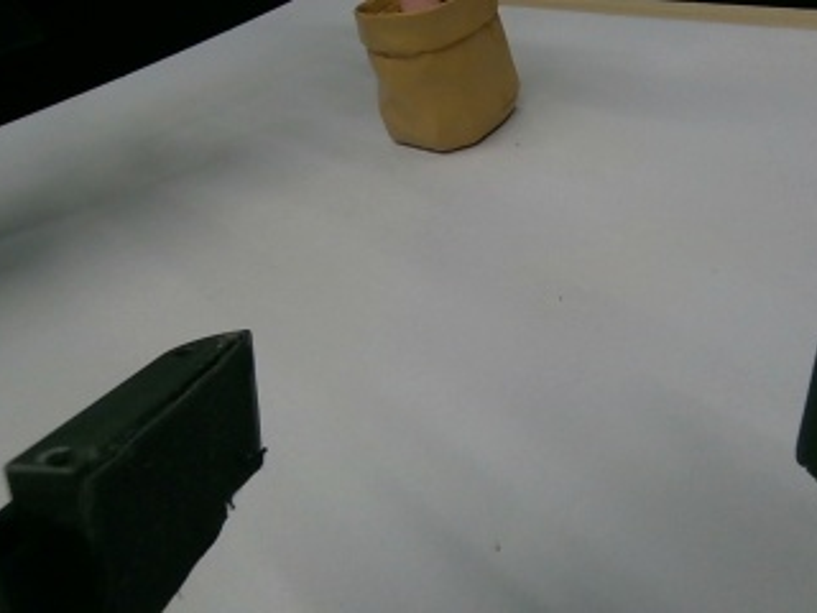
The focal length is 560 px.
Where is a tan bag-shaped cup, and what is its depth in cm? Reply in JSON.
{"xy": [437, 49], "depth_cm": 27.6}
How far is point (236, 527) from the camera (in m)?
0.174
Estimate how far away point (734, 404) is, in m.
0.173
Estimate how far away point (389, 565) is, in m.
0.157
